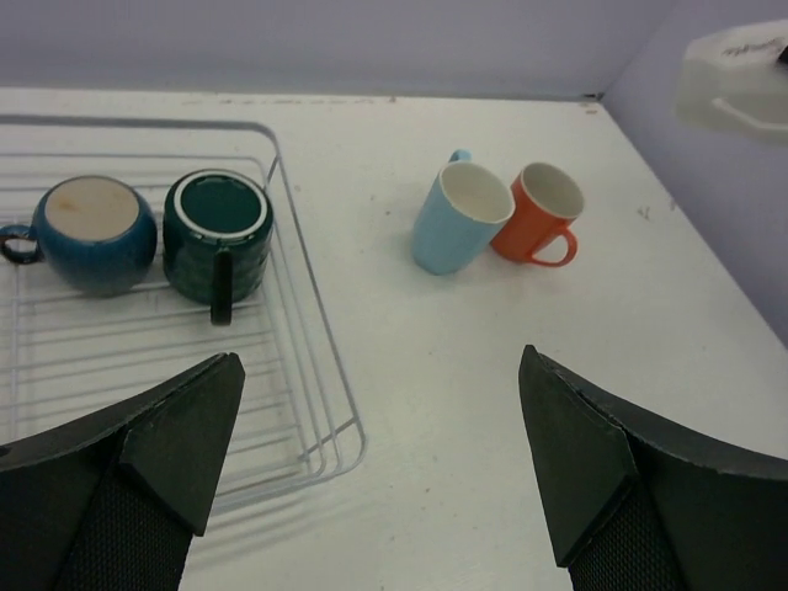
[request] If you number the objects in this photo along a horizontal line so that the blue mug at <91, 228> gets a larger number than the dark teal cup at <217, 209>, do you start counting from the right or left?
[reply] right
[request] Supposing the image were spun a quarter turn twice, would the blue mug at <91, 228> lie to the right or left of the orange mug at <539, 221>?
[reply] right
[request] If a robot used the orange mug at <539, 221>'s position as its estimate of where the dark teal cup is, which way would that estimate be off in the image, right or left?
[reply] right
